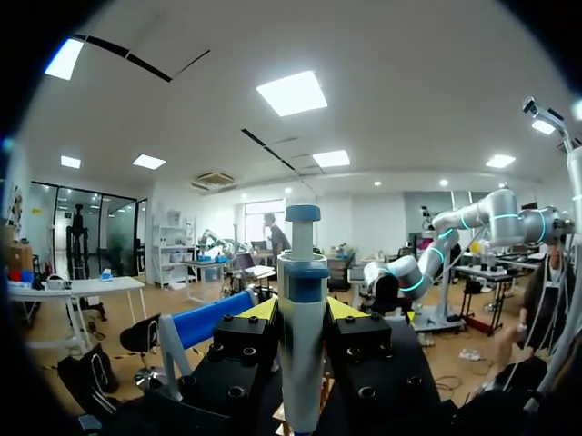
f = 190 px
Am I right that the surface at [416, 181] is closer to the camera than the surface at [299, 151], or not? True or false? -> False
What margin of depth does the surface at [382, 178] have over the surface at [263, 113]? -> 2.04 m
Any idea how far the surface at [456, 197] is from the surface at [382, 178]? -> 2.99 m
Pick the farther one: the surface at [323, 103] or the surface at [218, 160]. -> The surface at [218, 160]
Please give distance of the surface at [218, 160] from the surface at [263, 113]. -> 1.60 m
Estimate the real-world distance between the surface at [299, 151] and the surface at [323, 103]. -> 1.36 m
